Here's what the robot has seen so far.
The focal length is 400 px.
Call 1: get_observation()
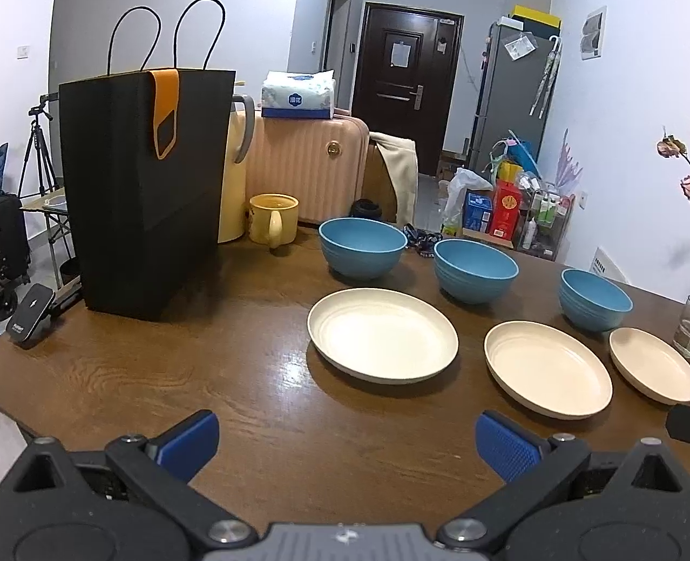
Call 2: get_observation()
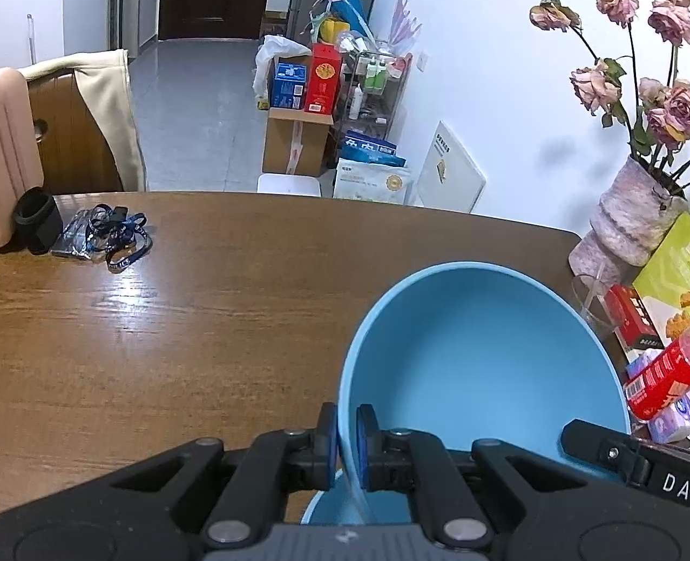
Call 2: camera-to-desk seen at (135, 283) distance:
448 mm
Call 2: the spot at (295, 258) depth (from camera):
530 mm
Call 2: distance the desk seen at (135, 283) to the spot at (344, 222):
313 mm
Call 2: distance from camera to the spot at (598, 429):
155 mm
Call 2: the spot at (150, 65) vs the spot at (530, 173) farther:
the spot at (150, 65)
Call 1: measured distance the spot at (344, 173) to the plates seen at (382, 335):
397 mm
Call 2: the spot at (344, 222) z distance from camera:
605 mm
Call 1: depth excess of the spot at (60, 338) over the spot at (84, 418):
102 mm
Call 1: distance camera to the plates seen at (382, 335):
543 mm
